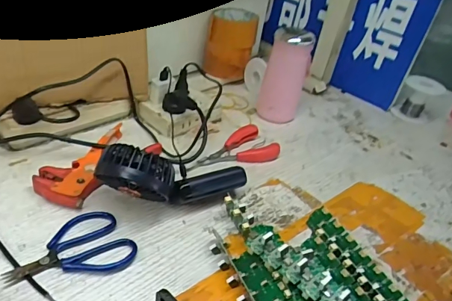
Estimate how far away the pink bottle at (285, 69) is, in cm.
68.3
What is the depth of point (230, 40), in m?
0.74
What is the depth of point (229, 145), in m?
0.59
